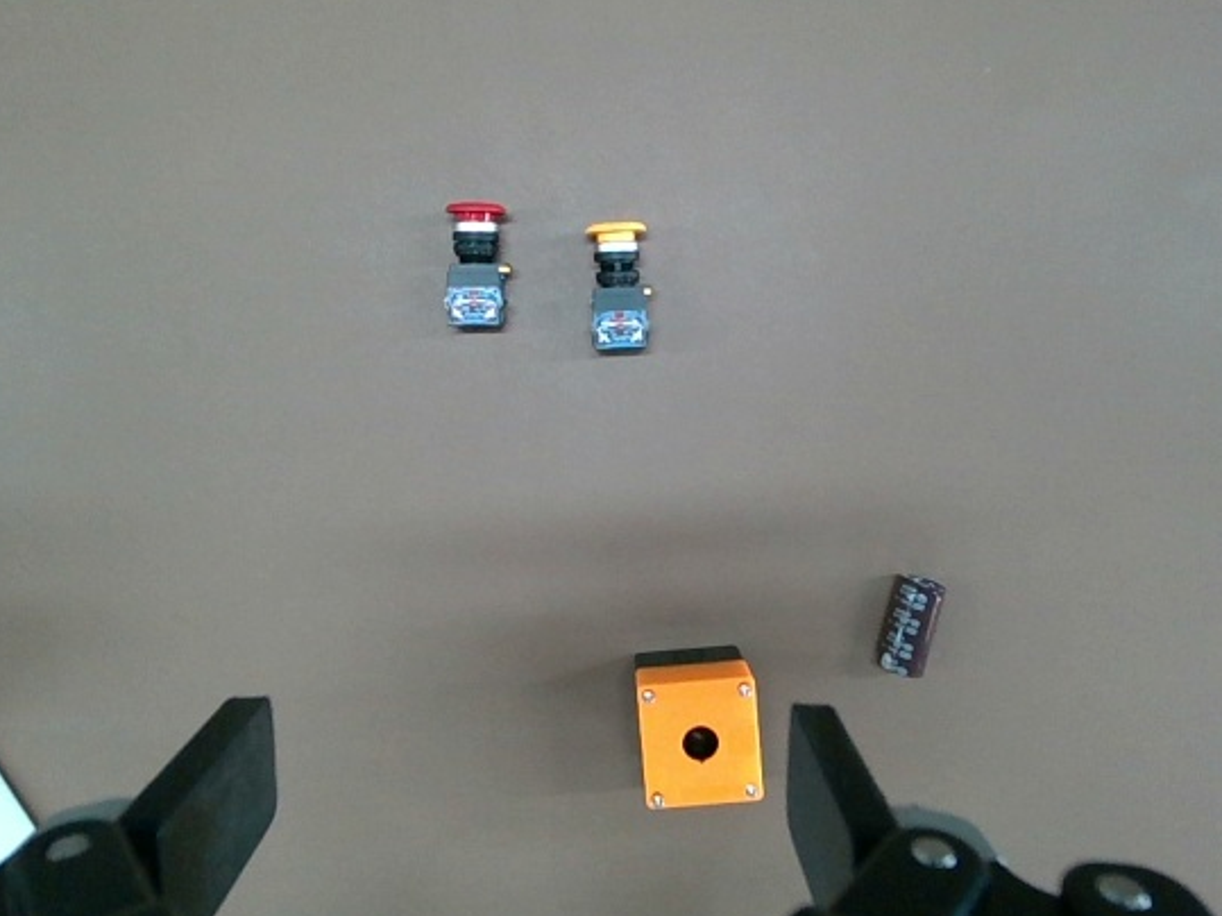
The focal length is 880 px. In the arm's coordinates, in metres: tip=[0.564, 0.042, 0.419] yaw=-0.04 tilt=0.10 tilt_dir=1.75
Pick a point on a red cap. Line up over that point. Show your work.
Red cap: at (472, 209)
Going straight down, the gripper lands at: (590, 484)
Offset right in the picture ~ -0.071 m
Offset up in the picture ~ 0.177 m
Picture right, in the arm's axes = (cos(yaw), sin(yaw)) = (cos(-0.04), sin(-0.04)) = (0.999, -0.040)
Picture up, in the arm's axes = (-sin(yaw), cos(yaw)) = (0.040, 0.999)
Move = offset right * picture right + offset up * picture up = -0.071 * (0.999, -0.040) + 0.177 * (0.040, 0.999) = (-0.064, 0.180) m
Target = tip + move = (0.564, 0.042) + (-0.064, 0.180) = (0.500, 0.222) m
Length of the move = sqrt((-0.064)**2 + 0.180**2) = 0.191 m
Already lined up (within 0.02 m)? 0.191 >= 0.02, so no
